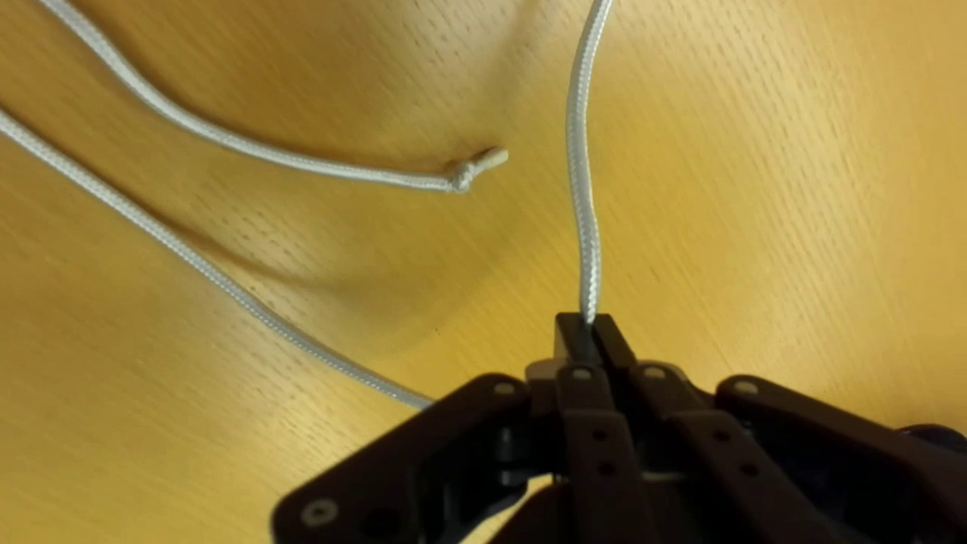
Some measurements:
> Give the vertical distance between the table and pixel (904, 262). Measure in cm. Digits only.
0.0
